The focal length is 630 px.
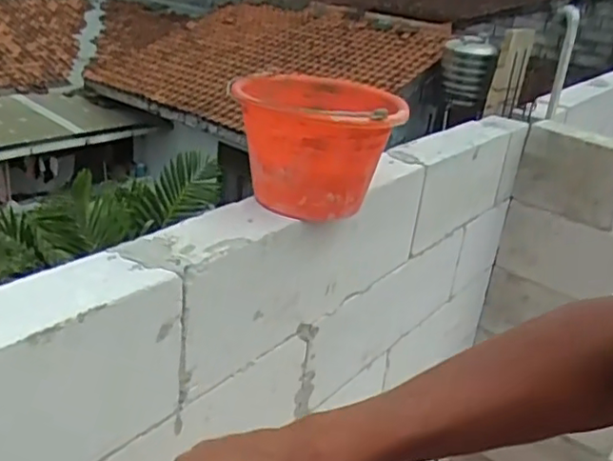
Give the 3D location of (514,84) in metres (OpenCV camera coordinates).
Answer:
(0.492, -0.346, 1.502)

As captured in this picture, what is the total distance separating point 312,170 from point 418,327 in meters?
0.667

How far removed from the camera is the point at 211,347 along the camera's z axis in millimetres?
796

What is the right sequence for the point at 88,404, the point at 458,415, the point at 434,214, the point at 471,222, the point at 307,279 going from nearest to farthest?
the point at 458,415, the point at 88,404, the point at 307,279, the point at 434,214, the point at 471,222

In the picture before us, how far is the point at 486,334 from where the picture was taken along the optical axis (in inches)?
66.10

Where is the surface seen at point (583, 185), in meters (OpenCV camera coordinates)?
(0.622, -0.102, 1.427)

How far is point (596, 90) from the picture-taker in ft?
6.250

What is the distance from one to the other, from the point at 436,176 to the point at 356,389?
424 mm

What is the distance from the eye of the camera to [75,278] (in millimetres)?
669

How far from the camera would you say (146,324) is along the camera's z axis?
68.9cm

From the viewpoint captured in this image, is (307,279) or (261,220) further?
(307,279)

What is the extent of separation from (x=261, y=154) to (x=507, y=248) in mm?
846

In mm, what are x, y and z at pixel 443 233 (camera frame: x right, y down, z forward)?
(282, 7, 1311)

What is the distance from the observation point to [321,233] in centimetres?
90.4

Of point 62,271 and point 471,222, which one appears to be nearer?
point 62,271

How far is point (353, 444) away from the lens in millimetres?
368

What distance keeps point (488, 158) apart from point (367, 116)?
2.091 feet

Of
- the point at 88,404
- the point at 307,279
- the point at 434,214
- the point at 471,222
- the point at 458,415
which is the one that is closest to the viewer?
the point at 458,415

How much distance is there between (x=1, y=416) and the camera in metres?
0.581

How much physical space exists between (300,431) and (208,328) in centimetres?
41.0

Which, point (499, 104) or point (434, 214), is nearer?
point (434, 214)

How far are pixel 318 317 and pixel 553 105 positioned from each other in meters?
0.925

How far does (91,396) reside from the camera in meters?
0.665
